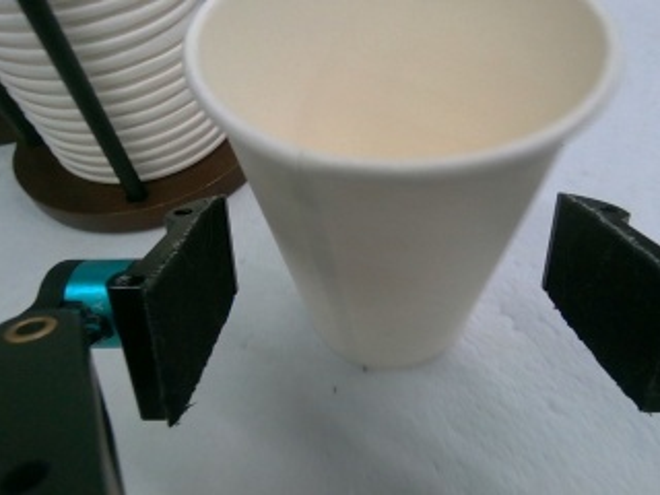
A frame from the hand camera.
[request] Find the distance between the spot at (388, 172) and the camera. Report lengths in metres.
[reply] 0.061 m.
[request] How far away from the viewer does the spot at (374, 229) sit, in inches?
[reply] It's about 2.9 in away.
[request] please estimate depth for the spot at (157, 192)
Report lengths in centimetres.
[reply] Somewhere near 16.9 cm.
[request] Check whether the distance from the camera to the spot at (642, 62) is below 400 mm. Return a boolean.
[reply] True
